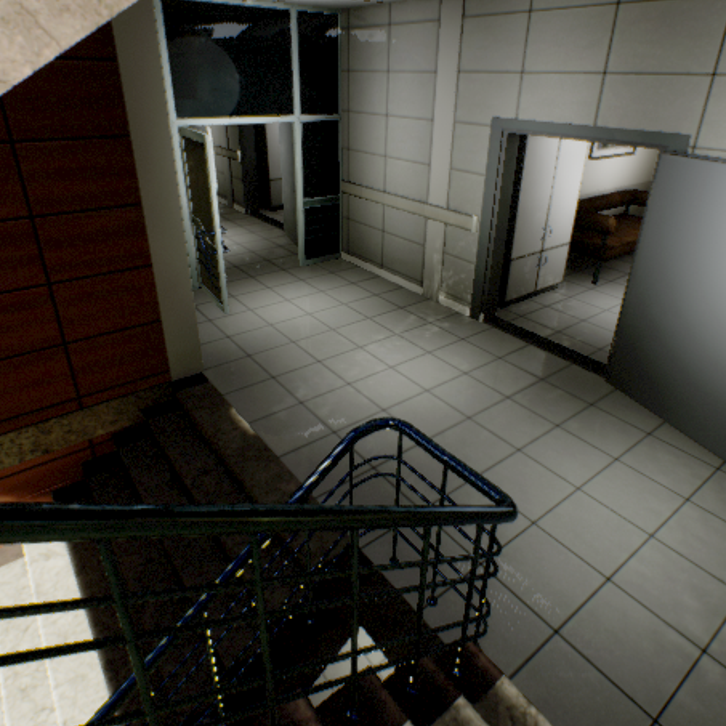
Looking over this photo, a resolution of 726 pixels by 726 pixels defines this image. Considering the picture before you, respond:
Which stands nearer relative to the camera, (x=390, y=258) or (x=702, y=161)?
(x=702, y=161)

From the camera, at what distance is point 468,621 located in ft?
7.28

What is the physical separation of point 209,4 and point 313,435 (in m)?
4.79

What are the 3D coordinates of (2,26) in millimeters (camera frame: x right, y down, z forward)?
(-799, -748, 1082)

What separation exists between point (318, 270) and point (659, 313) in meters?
4.53

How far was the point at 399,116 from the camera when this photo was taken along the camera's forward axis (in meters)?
5.88

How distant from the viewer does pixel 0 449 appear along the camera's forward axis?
160 inches

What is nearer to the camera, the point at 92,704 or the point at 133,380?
the point at 92,704

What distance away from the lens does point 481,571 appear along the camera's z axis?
3035 mm

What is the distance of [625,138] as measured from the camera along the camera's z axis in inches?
155

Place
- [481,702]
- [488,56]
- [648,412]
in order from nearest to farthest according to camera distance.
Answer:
[481,702] < [648,412] < [488,56]

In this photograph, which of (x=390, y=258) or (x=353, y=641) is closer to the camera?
(x=353, y=641)

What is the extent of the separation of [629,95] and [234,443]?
4102mm

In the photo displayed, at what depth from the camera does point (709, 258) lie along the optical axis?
3.56 m

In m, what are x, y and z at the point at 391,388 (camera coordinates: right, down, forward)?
(0.26, 0.21, 4.65)

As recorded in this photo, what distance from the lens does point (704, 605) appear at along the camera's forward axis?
2866 mm

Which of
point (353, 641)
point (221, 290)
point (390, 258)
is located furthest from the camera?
point (390, 258)

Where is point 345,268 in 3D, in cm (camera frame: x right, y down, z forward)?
(-25, -140, 736)

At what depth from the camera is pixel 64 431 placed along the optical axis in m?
4.32

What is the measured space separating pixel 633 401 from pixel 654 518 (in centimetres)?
141

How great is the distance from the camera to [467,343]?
540 centimetres

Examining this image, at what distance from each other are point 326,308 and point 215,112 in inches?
104

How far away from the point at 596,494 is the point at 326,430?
6.55 feet
